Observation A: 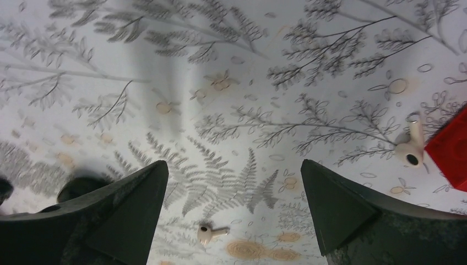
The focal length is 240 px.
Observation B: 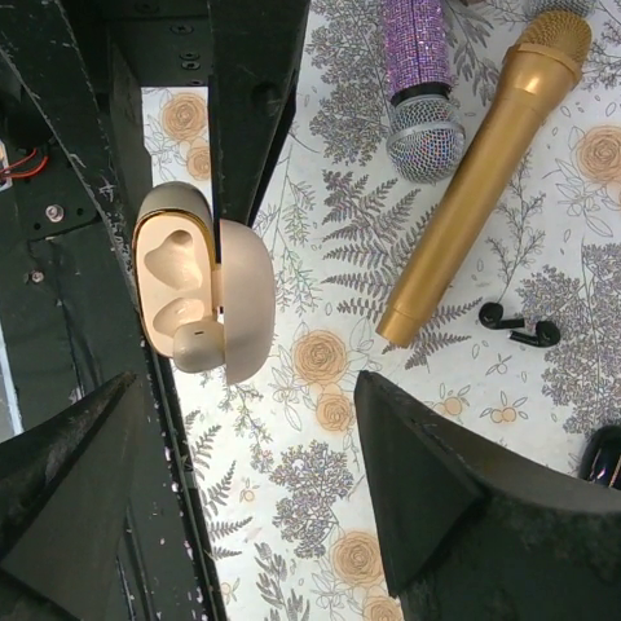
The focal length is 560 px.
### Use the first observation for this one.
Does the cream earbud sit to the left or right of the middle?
right

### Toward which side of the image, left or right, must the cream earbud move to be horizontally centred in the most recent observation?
right

